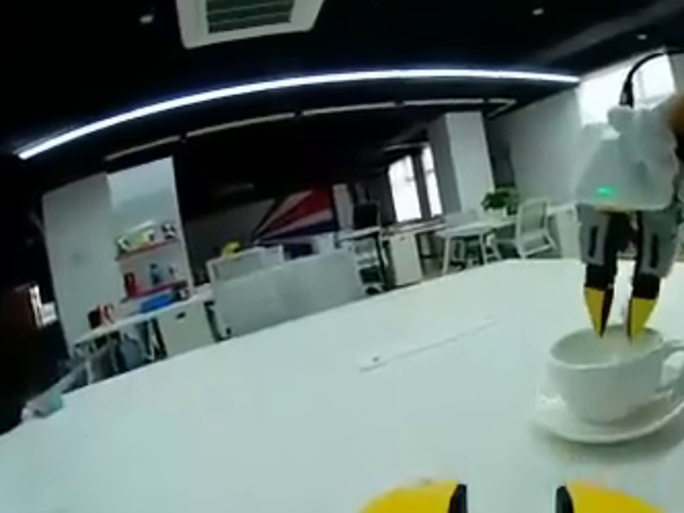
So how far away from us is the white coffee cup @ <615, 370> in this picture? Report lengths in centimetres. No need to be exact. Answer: Looks like 26cm.
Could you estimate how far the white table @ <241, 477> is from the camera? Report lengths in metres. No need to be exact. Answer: 0.40m or so.
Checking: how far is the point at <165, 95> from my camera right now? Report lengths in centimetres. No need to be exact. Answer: Around 358cm.
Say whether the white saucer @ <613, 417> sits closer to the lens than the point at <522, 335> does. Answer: yes
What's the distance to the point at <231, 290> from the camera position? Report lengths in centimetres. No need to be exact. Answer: Close to 131cm.
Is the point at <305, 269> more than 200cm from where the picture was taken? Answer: no
